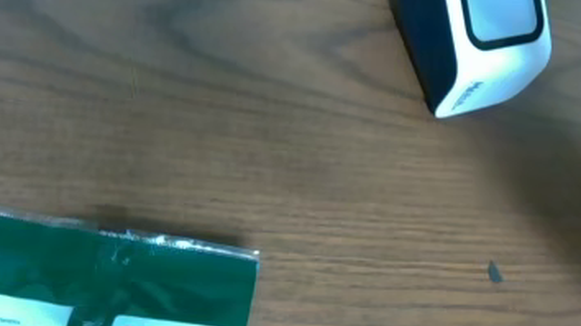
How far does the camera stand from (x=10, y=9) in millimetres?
332

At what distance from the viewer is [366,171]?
365 millimetres

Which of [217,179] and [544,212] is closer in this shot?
[217,179]

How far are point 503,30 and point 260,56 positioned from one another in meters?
0.17

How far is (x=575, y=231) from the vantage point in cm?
40.1

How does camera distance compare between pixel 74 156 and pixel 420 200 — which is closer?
pixel 74 156

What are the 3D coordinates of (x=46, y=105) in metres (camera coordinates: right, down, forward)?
(-0.138, -0.032, 0.320)

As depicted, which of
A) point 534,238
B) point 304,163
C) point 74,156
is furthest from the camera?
point 534,238

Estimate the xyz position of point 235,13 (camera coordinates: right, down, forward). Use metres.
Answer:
(-0.036, -0.102, 0.374)

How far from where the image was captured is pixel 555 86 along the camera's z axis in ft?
1.45

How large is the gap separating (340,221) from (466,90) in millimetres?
126

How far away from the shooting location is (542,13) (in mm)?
363

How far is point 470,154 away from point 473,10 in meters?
0.11

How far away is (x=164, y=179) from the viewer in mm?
325

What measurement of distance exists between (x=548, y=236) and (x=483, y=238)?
0.06m

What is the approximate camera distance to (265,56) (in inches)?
14.59

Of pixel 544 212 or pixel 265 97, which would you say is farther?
pixel 544 212

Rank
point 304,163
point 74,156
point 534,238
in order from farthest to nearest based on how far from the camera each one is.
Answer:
point 534,238
point 304,163
point 74,156

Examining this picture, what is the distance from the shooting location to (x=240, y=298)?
0.943 ft

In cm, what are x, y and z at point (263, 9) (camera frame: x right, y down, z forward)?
(-1.8, -10.8, 38.2)

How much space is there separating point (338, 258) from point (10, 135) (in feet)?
0.66

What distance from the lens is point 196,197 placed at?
0.33 metres

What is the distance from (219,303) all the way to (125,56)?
0.539 feet
